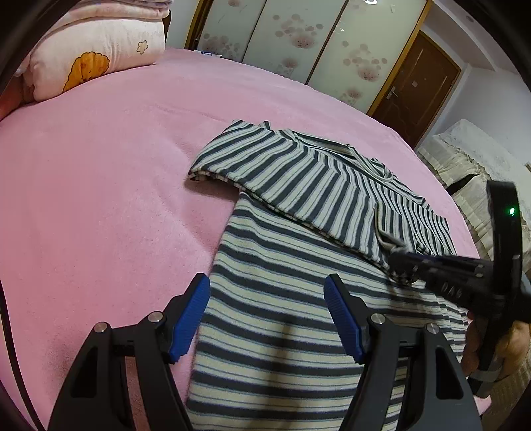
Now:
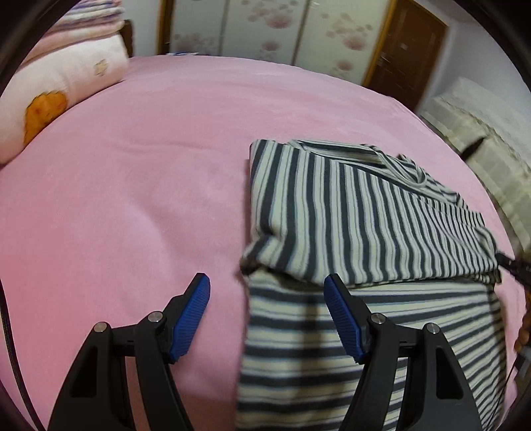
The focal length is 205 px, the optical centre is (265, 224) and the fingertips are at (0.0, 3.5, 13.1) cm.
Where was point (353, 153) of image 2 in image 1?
[330, 145]
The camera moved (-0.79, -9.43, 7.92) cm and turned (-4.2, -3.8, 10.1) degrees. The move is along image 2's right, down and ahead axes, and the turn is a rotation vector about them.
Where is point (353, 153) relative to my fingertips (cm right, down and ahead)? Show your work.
Same point in image 1: (330, 145)
Lens distortion: too large to triangulate
Depth by eye ≈ 25.2 cm
Right of the camera ≈ 12.2 cm
Down from the camera ≈ -9.9 cm
Offset = (right, down, depth) - fingertips = (12.2, -9.9, 25.2) - (0.0, 3.5, 13.1) = (12.2, -13.4, 12.1) cm
If I closed now, would that point be between the fingertips? no
